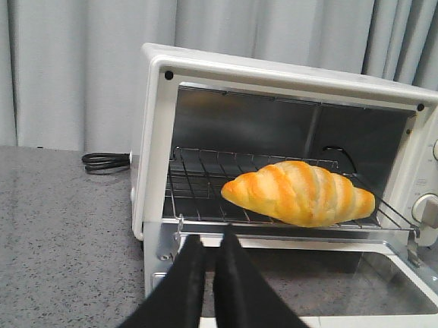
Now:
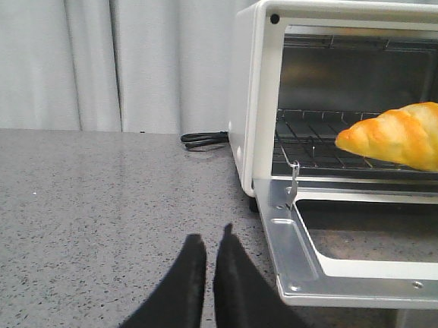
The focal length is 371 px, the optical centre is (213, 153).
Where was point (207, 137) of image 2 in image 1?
[110, 159]
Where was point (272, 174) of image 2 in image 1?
[163, 216]
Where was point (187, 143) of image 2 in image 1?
[87, 165]
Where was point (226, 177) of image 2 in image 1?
[124, 208]
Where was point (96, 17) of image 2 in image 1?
out of view
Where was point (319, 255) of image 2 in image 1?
hidden
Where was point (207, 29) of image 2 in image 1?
[116, 47]
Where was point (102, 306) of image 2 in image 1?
out of view
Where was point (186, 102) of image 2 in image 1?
[90, 119]
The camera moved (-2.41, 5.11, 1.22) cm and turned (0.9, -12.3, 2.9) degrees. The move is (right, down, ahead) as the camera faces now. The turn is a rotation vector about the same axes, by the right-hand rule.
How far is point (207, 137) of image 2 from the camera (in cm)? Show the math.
In image 1: (110, 159)
Lens distortion: small
Corrected for the turn = (110, 159) rotated by (-0.9, 12.3, -2.9) degrees = (193, 168)
Shift in y = 168 − 137 = 31 px
Pixels from centre = 168 − 153 = 15 px
Depth = (focal length × move down − pixels from centre × move ahead) / shift = (371 × 5.11 − 15 × 1.22) / 31 = (1895.81 − 18.3) / 31 = 1877.51 / 31 = 60.6 cm
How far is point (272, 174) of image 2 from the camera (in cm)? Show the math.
In image 1: (163, 216)
Lens distortion: small
Corrected for the turn = (163, 216) rotated by (-0.9, 12.3, -2.9) degrees = (246, 222)
Shift in y = 222 − 174 = 48 px
Pixels from centre = 222 − 153 = 69 px
Depth = (focal length × move down − pixels from centre × move ahead) / shift = (371 × 5.11 − 69 × 1.22) / 48 = (1895.81 − 84.18) / 48 = 1811.63 / 48 = 37.7 cm
